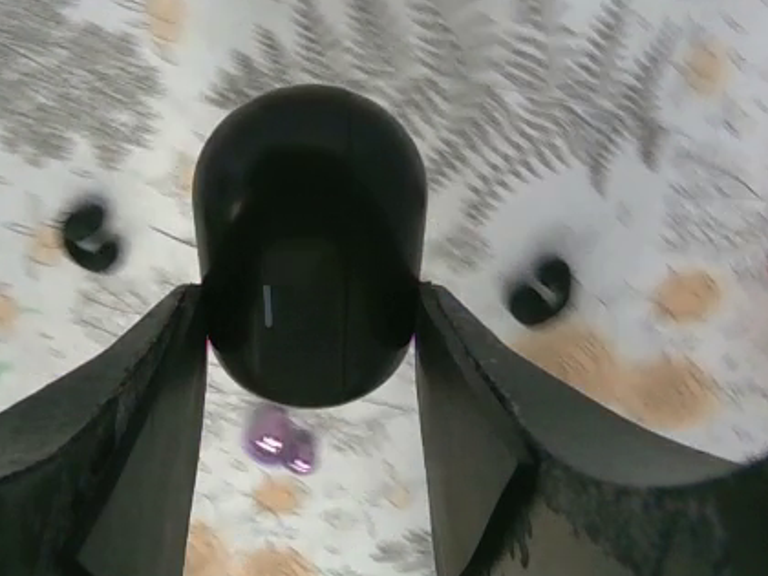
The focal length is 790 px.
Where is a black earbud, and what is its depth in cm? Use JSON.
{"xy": [542, 293], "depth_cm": 28.1}
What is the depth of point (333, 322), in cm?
13.9
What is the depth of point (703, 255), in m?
0.280
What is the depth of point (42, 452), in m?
0.072
